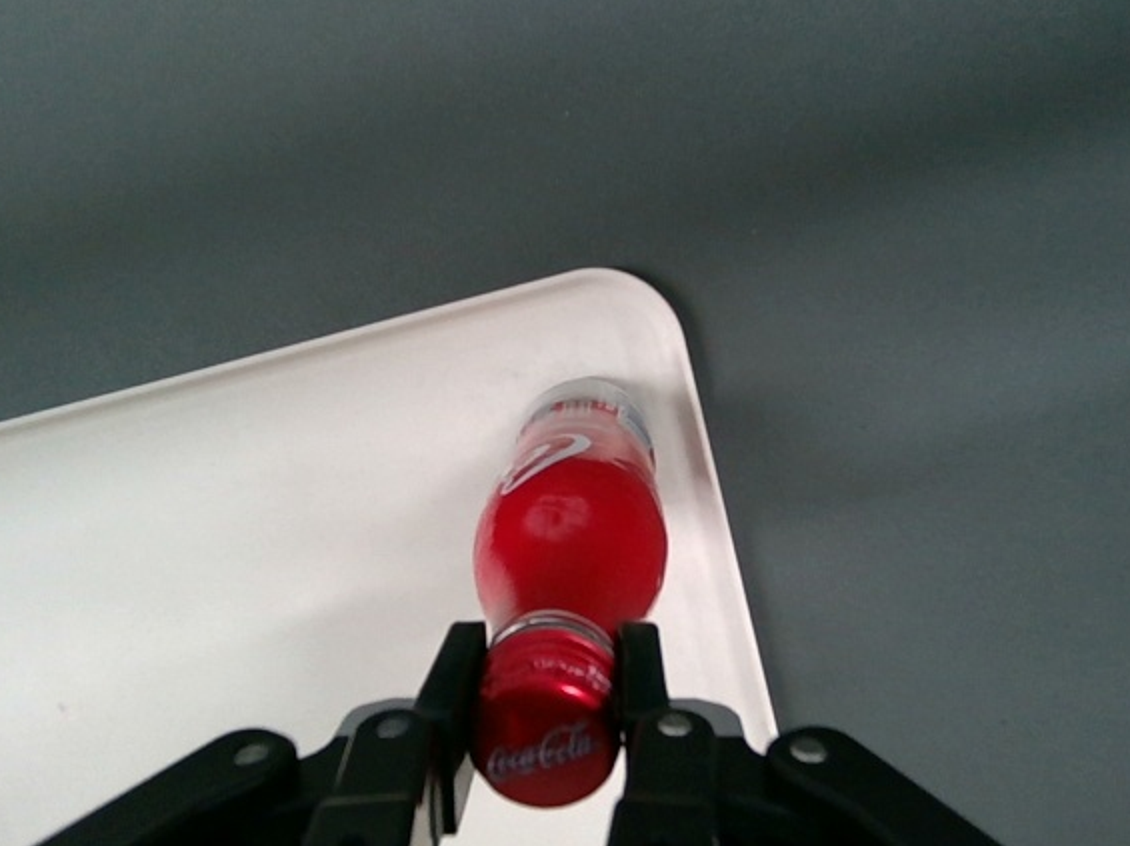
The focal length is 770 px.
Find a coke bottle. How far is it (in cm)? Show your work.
Position in the image: (567, 533)
Endpoints: (478, 594), (656, 594)
Size in the image = 656 - 478 = 178 px
Real size ≈ 4.2 cm
Distance = focal length × real size / size in the image = 770 × 4.2 / 178 = 18.2 cm
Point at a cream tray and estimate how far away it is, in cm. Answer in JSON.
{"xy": [181, 541], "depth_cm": 32.3}
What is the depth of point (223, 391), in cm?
31.4
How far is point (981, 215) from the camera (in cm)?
29.3
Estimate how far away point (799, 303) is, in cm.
30.0
